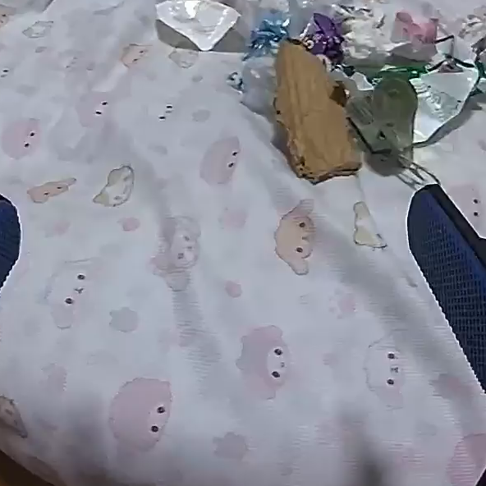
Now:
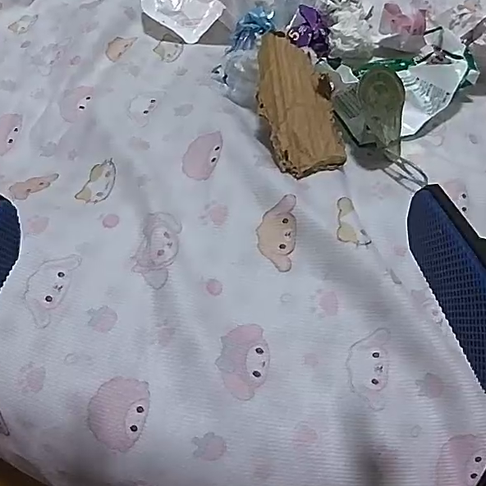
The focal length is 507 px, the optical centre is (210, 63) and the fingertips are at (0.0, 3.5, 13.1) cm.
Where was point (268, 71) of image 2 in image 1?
[285, 77]
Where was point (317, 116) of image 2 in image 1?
[332, 122]
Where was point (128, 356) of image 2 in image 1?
[150, 357]
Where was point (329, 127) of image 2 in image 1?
[344, 133]
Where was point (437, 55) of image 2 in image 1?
[448, 63]
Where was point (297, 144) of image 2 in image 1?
[313, 150]
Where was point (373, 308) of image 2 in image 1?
[390, 310]
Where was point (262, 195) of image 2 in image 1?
[279, 200]
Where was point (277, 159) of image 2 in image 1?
[294, 164]
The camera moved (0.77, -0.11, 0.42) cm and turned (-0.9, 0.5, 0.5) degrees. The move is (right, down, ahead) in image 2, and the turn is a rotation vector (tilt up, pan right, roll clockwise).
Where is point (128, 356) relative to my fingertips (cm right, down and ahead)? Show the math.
In image 1: (150, 357)
Lens distortion: too large to triangulate
Estimated depth ~ 17.6 cm
Right of the camera ~ -3.3 cm
Down from the camera ~ 11.7 cm
Offset = (right, down, depth) - fingertips = (-3.3, 11.7, 17.6) - (0.0, 3.5, 13.1) = (-3.3, 8.2, 4.5) cm
Between the fingers? no
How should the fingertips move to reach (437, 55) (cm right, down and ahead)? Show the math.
In image 1: (448, 63)
Lens distortion: too large to triangulate
Estimated depth ~ 32.3 cm
Right of the camera ~ 15.6 cm
Down from the camera ~ -0.6 cm
Offset = (right, down, depth) - fingertips = (15.6, -0.6, 32.3) - (0.0, 3.5, 13.1) = (15.6, -4.1, 19.2) cm
Between the fingers? no
